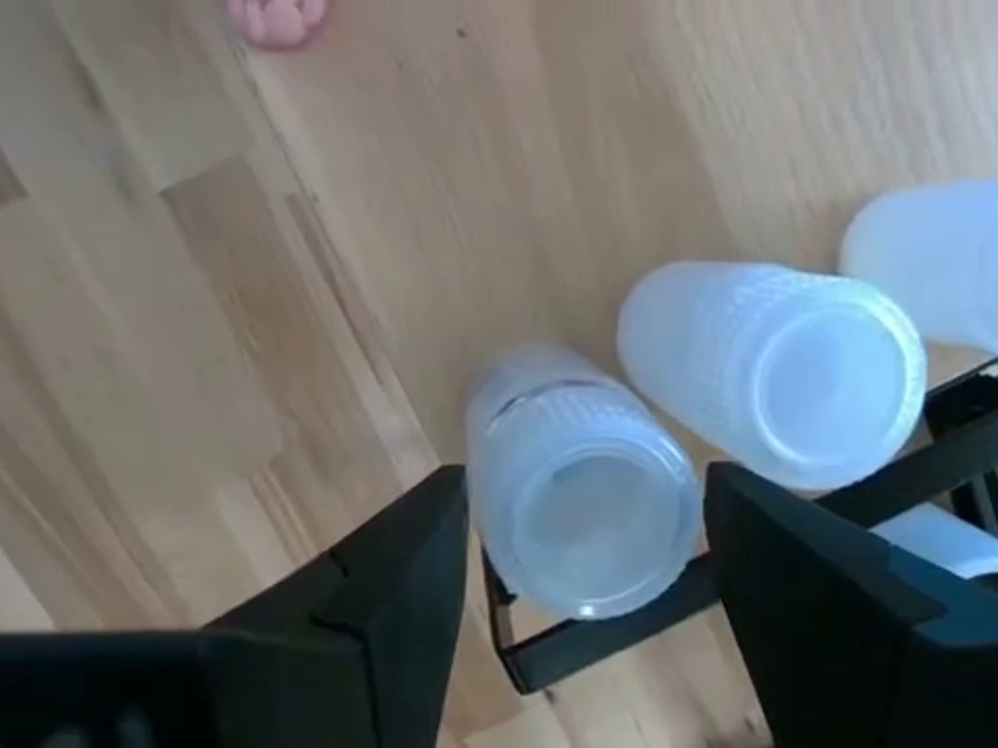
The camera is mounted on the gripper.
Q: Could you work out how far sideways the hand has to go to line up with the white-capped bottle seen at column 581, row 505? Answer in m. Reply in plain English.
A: Measured left/right from the fingertips, the white-capped bottle seen at column 581, row 505 sits 0.003 m to the left.
